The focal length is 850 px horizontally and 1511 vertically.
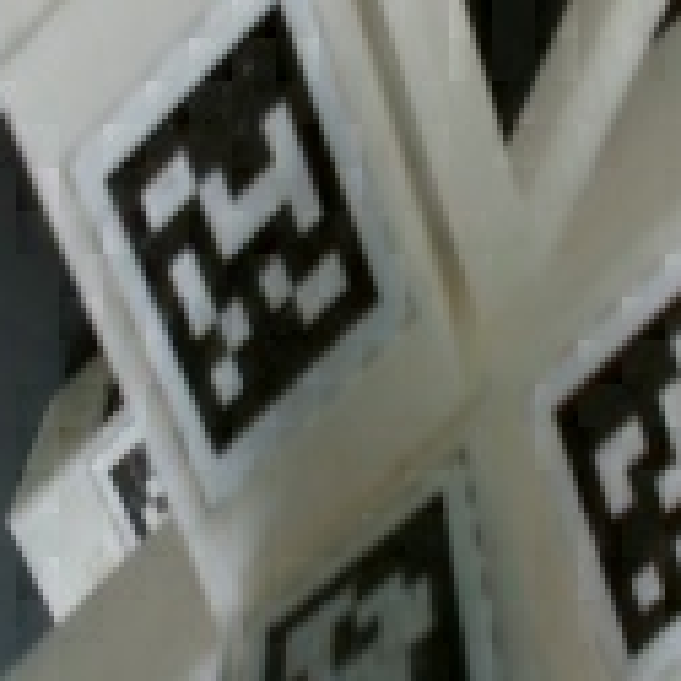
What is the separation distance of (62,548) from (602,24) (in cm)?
12.6

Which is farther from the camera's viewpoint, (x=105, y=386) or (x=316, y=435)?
(x=105, y=386)

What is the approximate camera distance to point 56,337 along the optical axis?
0.197m

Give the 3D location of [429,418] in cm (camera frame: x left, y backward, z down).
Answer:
(-1.0, -9.4, 0.5)

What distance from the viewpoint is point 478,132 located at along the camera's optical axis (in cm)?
9.4

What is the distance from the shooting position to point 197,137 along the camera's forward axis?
89 mm

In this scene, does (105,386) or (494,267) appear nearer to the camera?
(494,267)

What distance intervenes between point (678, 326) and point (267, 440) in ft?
0.150

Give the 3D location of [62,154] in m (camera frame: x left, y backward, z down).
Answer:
(0.029, -0.089, -0.011)

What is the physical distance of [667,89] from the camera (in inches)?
4.02

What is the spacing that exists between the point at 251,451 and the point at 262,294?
0.010 m

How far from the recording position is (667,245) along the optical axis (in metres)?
0.091

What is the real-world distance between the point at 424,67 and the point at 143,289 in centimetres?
3.3

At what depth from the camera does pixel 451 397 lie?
0.094 metres

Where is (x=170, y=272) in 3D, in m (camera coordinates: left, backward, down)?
(0.018, -0.092, -0.004)

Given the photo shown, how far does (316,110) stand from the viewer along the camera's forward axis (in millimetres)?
88

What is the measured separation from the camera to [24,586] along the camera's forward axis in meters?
0.210

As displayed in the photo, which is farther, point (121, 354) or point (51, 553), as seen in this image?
point (51, 553)

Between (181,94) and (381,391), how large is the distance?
2.8 cm

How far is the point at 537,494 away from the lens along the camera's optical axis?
9.6 cm
